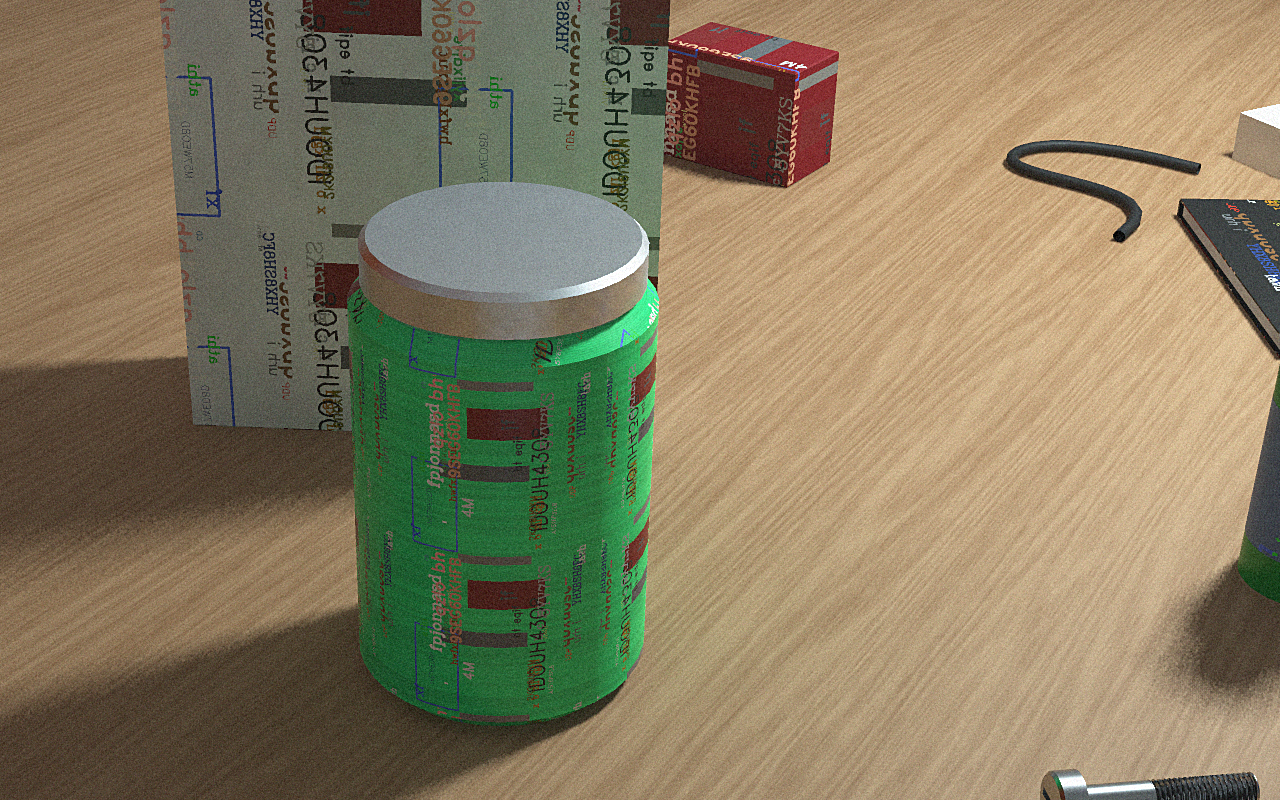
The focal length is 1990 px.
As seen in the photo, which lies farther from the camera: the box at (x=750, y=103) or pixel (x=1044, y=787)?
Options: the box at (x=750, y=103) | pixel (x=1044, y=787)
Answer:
the box at (x=750, y=103)
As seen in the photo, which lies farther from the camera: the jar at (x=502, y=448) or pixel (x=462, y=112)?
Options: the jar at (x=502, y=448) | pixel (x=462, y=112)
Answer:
pixel (x=462, y=112)
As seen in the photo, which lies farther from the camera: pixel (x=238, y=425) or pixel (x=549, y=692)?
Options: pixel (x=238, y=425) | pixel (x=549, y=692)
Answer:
pixel (x=238, y=425)
